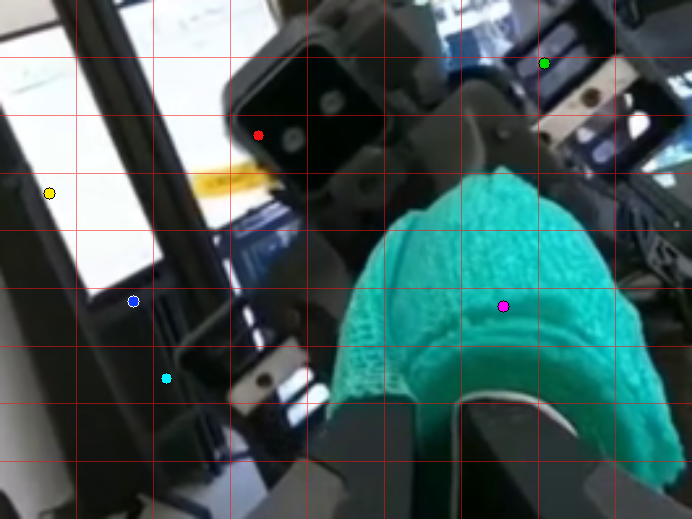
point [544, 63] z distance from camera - 0.8ft.
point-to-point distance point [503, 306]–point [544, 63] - 0.6ft.
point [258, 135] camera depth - 0.8ft.
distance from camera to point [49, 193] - 8.1ft.
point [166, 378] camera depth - 9.1ft.
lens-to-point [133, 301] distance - 8.7ft.
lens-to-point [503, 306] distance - 0.3ft.
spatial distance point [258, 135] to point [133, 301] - 8.2ft.
